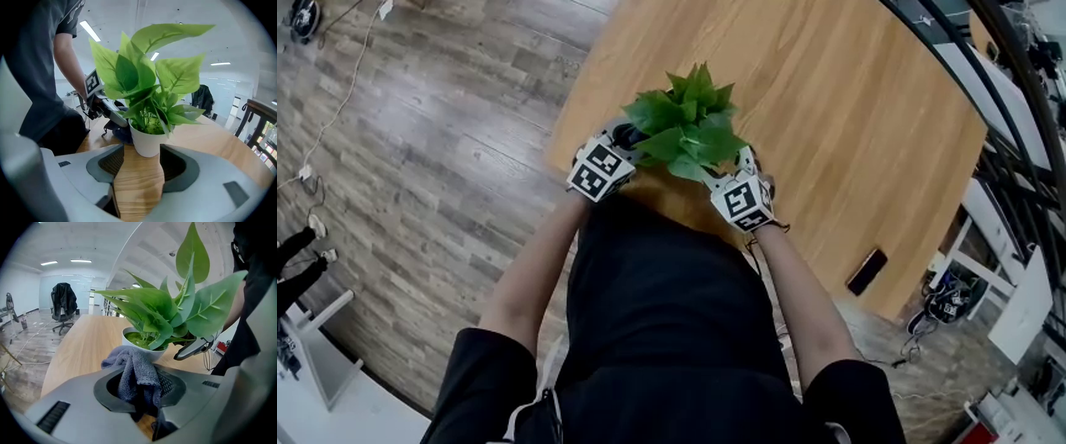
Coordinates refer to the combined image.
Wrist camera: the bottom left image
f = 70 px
The camera is separated from the surface at (151,279) by 4.27 m.
distance from the surface at (160,275) to the surface at (120,284) is roughly 3.72 m
Seen from the camera, of the surface at (170,275) and the surface at (122,272) the further one is the surface at (122,272).
Between the surface at (160,275) and the surface at (125,275), the one that lies farther from the camera is the surface at (125,275).
The surface at (172,279) is at a depth of 3.71 m.
distance from the surface at (170,275) to the surface at (172,279) is roughly 0.53 m
The straight-line distance between the surface at (125,275) and the surface at (151,279) is 2.09 m.
